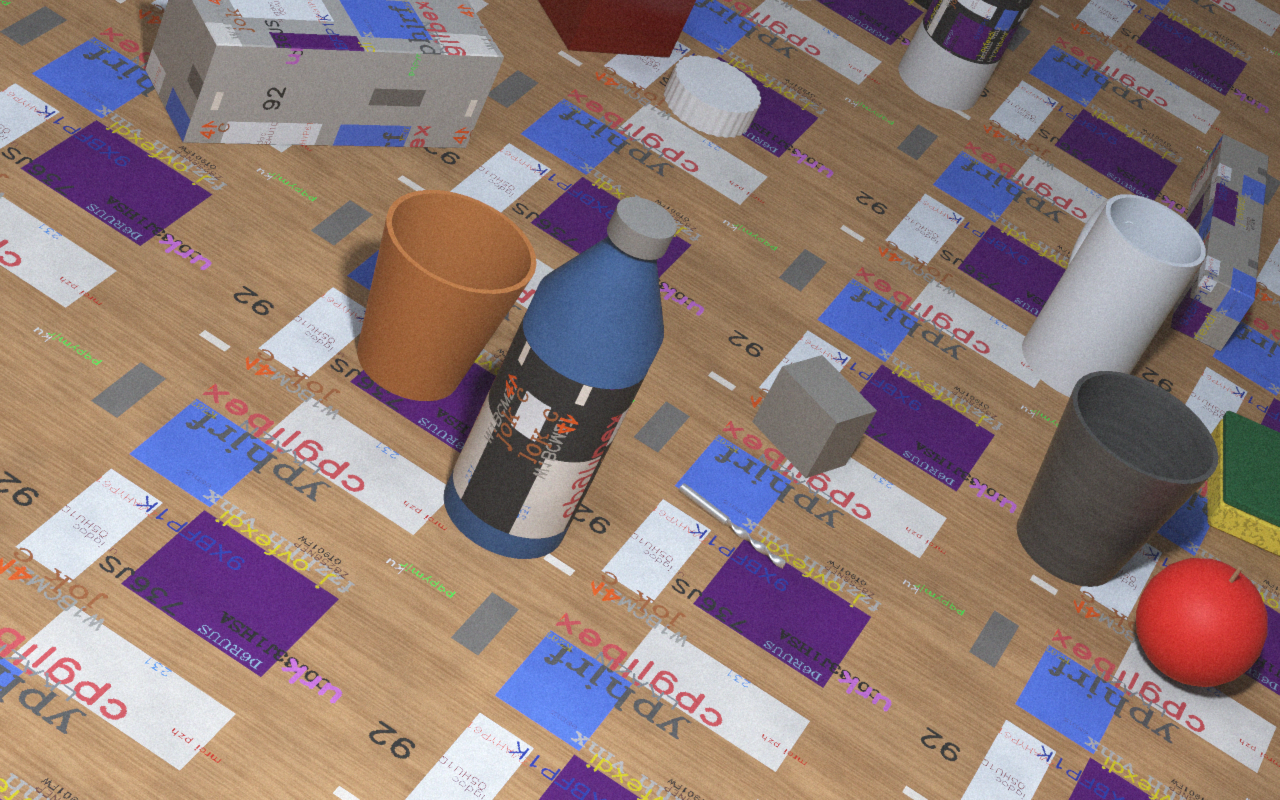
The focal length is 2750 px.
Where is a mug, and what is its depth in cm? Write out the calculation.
Pixel: (1113, 291)
Opposite edges: (1051, 386), (1167, 207)
Apparent size = √((1167 − 1051)² + (386 − 207)²) = 213 px
Actual size ≈ 12.9 cm
Distance from the camera = focal length × actual size ÷ apparent size = 2750 × 12.9 ÷ 213 = 166.5 cm
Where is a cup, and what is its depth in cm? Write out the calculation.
Pixel: (1103, 492)
Opposite edges: (1026, 550), (1174, 397)
Apparent size = √((1174 − 1026)² + (550 − 397)²) = 213 px
Actual size ≈ 11.9 cm
Distance from the camera = focal length × actual size ÷ apparent size = 2750 × 11.9 ÷ 213 = 153.6 cm
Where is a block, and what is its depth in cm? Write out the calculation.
Pixel: (814, 416)
Opposite edges: (776, 377), (851, 454)
Apparent size = √((851 − 776)² + (454 − 377)²) = 107 px
Actual size ≈ 6.0 cm
Distance from the camera = focal length × actual size ÷ apparent size = 2750 × 6.0 ÷ 107 = 154.2 cm
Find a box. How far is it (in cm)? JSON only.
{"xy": [1226, 240], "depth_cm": 180.7}
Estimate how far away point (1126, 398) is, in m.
1.547
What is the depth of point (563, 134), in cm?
168.7
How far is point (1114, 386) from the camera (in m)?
1.541
